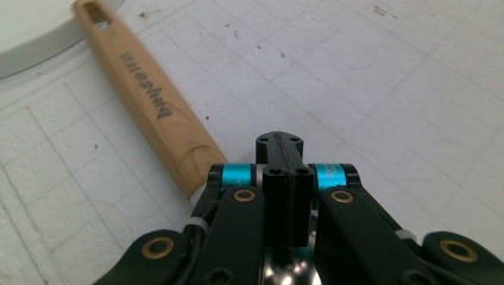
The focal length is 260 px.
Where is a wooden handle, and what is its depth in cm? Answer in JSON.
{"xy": [184, 146], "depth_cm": 10.9}
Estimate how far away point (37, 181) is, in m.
0.112
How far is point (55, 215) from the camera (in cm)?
10.5
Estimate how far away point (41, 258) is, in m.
0.098
